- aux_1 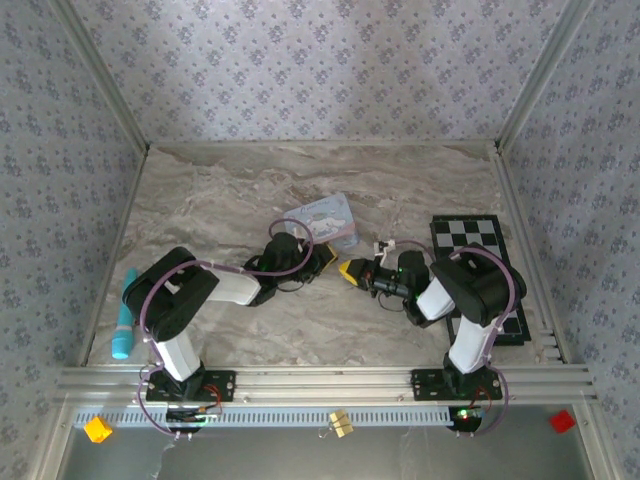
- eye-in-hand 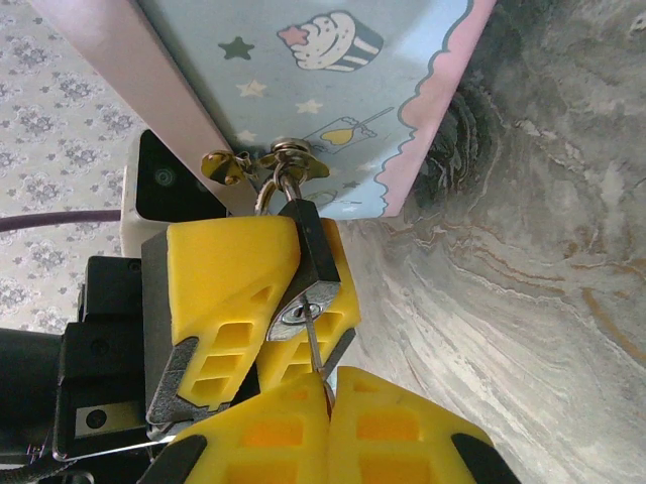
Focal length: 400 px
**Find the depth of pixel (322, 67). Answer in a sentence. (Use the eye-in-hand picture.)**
Pixel (322, 67) lies at roughly 8.6 centimetres from the camera.

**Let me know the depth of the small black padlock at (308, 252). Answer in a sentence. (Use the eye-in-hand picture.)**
The camera is separated from the small black padlock at (308, 252) by 9.2 centimetres.

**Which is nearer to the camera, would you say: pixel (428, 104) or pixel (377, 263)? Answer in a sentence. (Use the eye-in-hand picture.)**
Comparing pixel (428, 104) with pixel (377, 263), the nearer to the camera is pixel (428, 104).

